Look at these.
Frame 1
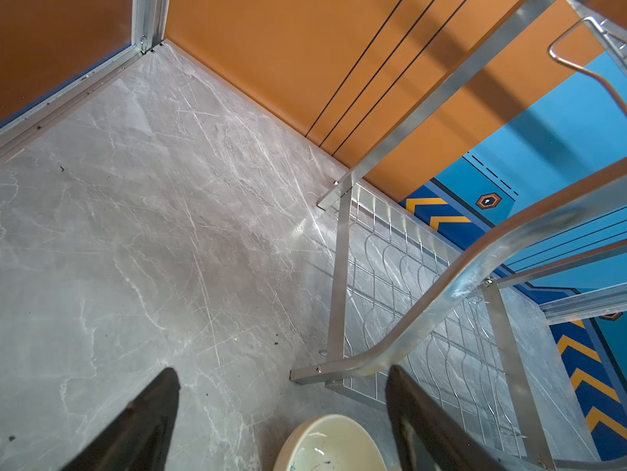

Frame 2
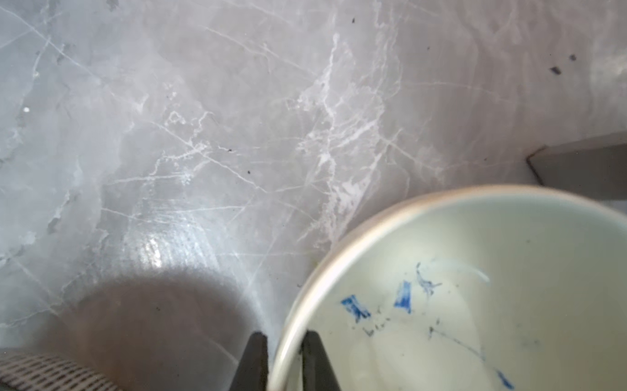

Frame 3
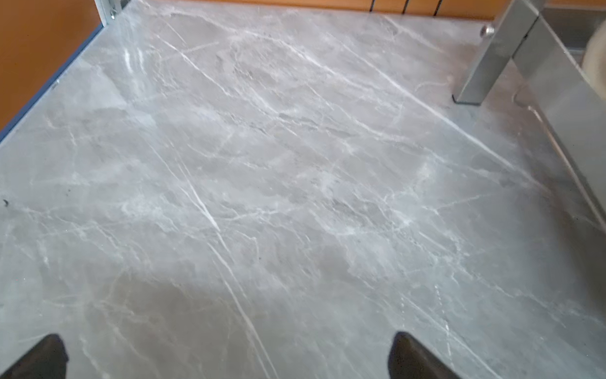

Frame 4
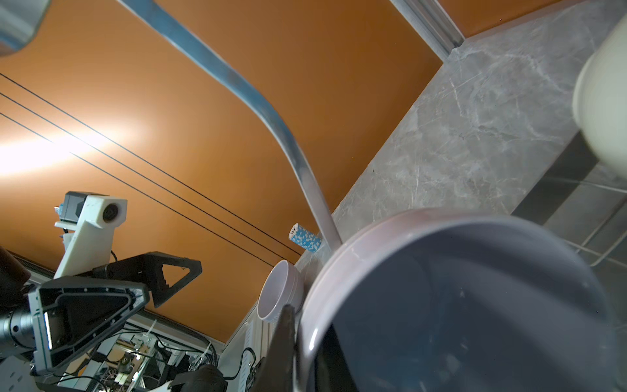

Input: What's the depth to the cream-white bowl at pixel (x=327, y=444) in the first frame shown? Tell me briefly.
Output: Depth: 27.1 centimeters.
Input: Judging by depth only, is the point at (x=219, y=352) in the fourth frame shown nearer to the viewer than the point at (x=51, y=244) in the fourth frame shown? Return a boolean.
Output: false
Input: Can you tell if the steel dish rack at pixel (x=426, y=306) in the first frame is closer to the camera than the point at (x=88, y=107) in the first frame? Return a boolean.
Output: true
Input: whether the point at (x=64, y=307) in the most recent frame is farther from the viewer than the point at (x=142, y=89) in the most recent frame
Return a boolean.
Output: false
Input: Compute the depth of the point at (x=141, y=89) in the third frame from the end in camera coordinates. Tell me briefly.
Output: Around 13.3 centimeters.
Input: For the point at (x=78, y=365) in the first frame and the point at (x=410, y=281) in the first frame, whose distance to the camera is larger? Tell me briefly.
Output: The point at (x=410, y=281) in the first frame is deeper.
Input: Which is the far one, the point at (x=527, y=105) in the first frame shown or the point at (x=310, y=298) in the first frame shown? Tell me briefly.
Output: It's the point at (x=527, y=105) in the first frame shown.
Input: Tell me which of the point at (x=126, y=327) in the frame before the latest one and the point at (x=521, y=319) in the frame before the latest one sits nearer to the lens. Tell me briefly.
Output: I'd say the point at (x=126, y=327) in the frame before the latest one.
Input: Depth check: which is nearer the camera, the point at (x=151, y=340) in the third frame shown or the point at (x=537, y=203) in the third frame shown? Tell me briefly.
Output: The point at (x=151, y=340) in the third frame shown, by the look of it.
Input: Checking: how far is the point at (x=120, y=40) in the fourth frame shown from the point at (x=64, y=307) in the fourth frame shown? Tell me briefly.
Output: 49.1 centimeters
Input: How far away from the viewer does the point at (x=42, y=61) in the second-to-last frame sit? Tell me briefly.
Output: About 29.4 centimeters from the camera.
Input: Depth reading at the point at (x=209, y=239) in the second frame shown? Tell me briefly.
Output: It's 13.4 centimeters away.
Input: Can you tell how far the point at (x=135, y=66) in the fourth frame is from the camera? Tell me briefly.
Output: I'd estimate 46.0 centimeters.
